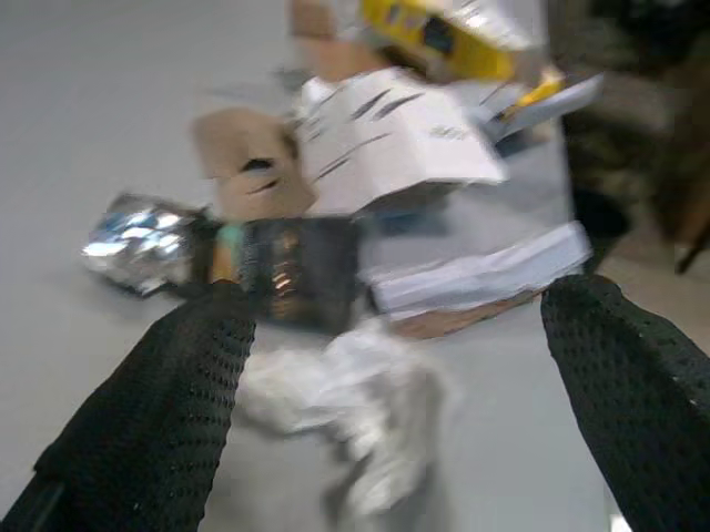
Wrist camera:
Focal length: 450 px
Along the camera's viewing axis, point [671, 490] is 61 millimetres out.
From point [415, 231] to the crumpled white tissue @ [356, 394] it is 113 millimetres.
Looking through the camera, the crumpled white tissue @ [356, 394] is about 169 millimetres away.
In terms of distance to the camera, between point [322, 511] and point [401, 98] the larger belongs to point [401, 98].
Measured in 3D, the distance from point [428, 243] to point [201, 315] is 181 millimetres.
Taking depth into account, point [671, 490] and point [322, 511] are 103 millimetres apart.
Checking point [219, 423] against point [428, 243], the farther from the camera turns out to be point [428, 243].
